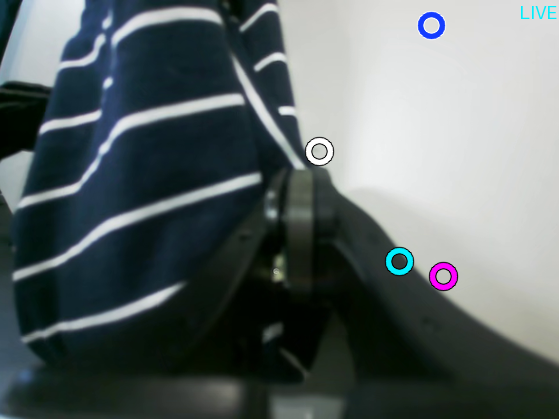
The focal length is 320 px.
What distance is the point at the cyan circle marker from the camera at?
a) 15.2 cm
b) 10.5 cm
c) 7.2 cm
c)

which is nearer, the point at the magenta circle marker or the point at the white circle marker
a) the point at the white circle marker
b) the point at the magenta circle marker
b)

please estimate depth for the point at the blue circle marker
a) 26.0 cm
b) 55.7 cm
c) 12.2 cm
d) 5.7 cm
c)

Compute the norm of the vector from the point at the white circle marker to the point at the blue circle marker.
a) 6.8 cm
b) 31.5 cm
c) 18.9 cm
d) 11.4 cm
a)

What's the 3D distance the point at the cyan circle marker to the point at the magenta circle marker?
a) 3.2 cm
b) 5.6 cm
b)

